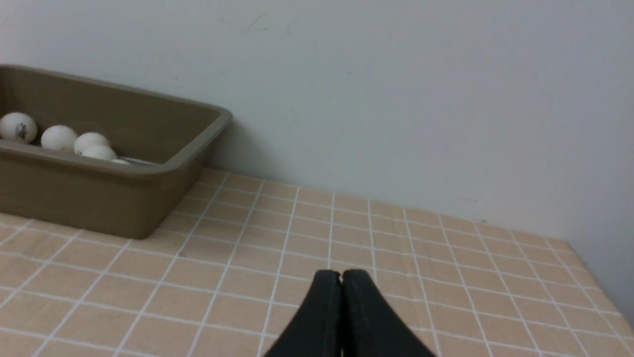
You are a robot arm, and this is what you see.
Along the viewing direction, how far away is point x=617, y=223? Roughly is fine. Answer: ~0.59 meters
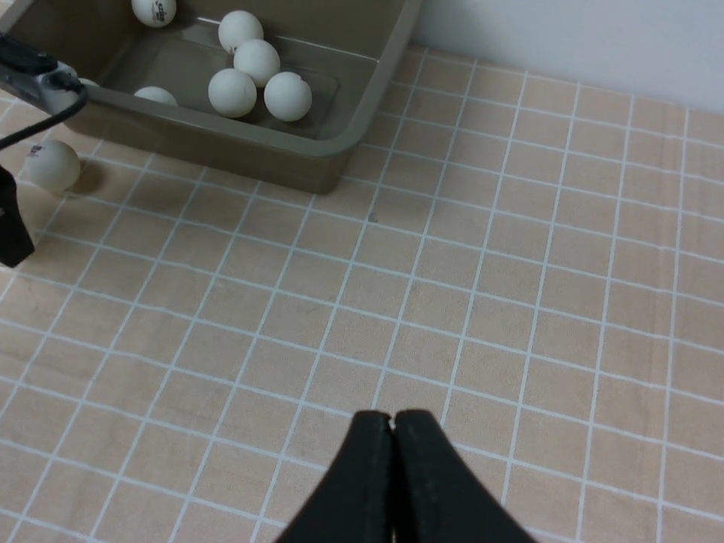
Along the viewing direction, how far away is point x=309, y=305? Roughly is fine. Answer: ~0.50 meters
